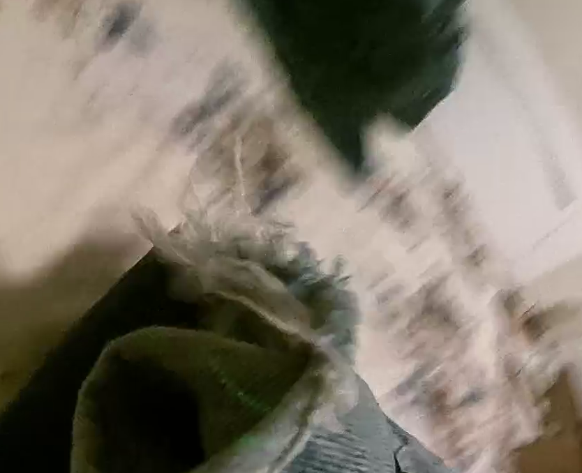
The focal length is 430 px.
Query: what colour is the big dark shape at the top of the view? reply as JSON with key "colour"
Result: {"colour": "dark green"}
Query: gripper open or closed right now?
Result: Can't tell, jaws not clearly visible
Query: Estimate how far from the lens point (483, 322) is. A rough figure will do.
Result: 107 centimeters
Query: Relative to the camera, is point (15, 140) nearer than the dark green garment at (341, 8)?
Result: yes
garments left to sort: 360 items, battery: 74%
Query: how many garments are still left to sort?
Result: 360 items
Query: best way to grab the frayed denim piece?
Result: Pinch the solid fabric, not loose threads
